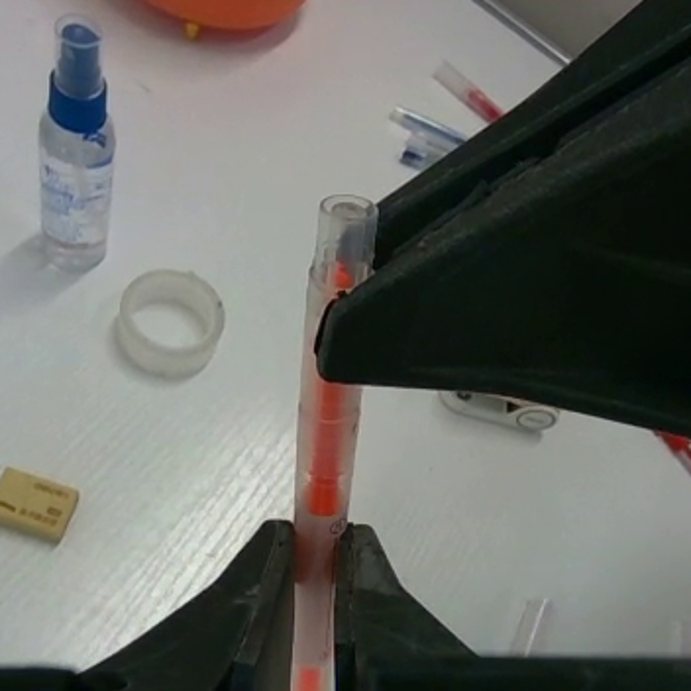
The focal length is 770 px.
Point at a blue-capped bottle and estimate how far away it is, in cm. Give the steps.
Position in the image: (75, 128)
Edges: (40, 142), (114, 142)
Span in the image = 114 − 40 = 74 px
Physical span ≈ 3.0 cm
Distance from the camera = focal length × physical span / span in the image = 770 × 3.0 / 74 = 31.2 cm
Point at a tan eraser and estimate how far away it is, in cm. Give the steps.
Position in the image: (28, 503)
Edges: (23, 531), (41, 477)
Span in the image = √((41 − 23)² + (531 − 477)²) = 57 px
Physical span ≈ 2.4 cm
Distance from the camera = focal length × physical span / span in the image = 770 × 2.4 / 57 = 32.4 cm
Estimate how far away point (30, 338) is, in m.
0.361
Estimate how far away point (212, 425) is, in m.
0.373
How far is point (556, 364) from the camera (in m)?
0.112
